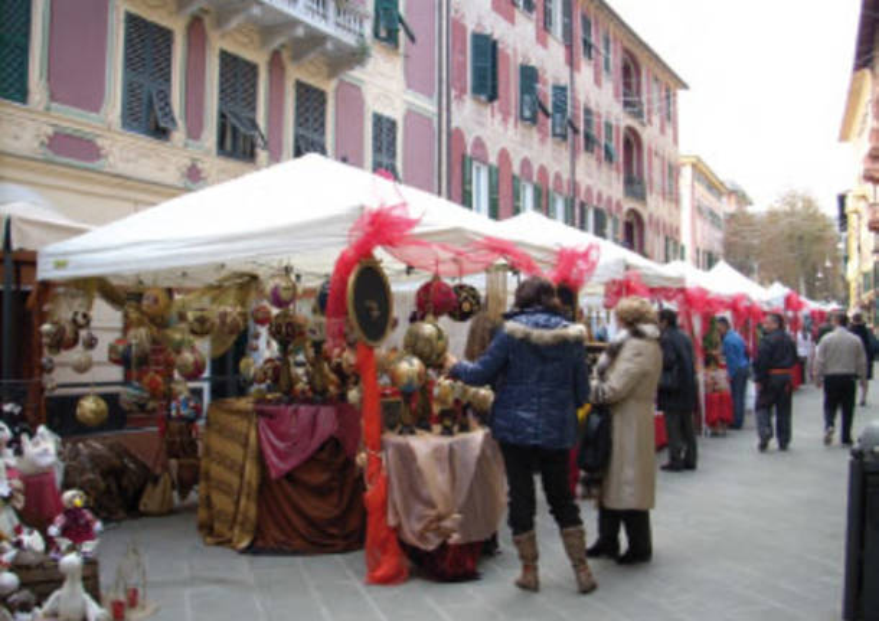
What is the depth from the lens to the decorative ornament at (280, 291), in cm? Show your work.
Edge pixels: (282, 275), (282, 309)
Physical size across the line of sight ≈ 29.4 cm
Apparent size = 309 - 275 = 34 px
Focal length ≈ 790 px
Distance from the camera = focal length × physical size / apparent size = 790 × 29.4 / 34 = 683.1 cm
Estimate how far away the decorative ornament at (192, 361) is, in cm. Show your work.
Edge pixels: (190, 347), (190, 380)
Physical size across the line of sight ≈ 27.2 cm
Apparent size = 380 - 347 = 33 px
Distance from the camera = focal length × physical size / apparent size = 790 × 27.2 / 33 = 651.2 cm
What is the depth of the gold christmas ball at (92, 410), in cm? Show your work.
Edge pixels: (75, 410), (108, 410)
Physical size across the line of sight ≈ 27.5 cm
Apparent size = 108 - 75 = 33 px
Distance from the camera = focal length × physical size / apparent size = 790 × 27.5 / 33 = 658.3 cm
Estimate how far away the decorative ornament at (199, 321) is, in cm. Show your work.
Edge pixels: (201, 308), (201, 337)
Physical size across the line of sight ≈ 24.9 cm
Apparent size = 337 - 308 = 29 px
Distance from the camera = focal length × physical size / apparent size = 790 × 24.9 / 29 = 678.3 cm
